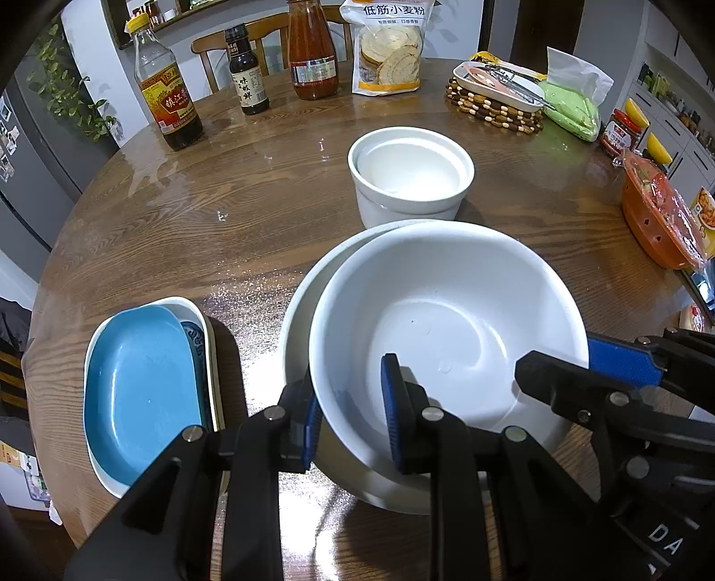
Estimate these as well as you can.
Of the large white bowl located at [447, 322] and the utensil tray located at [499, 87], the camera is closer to the large white bowl.
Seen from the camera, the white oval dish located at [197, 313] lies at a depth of 0.16 m.
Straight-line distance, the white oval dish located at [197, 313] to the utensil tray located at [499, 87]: 0.46 m.
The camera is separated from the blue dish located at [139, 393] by 0.15 m.
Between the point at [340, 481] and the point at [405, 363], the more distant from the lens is the point at [405, 363].
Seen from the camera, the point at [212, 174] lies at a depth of 0.27 m.
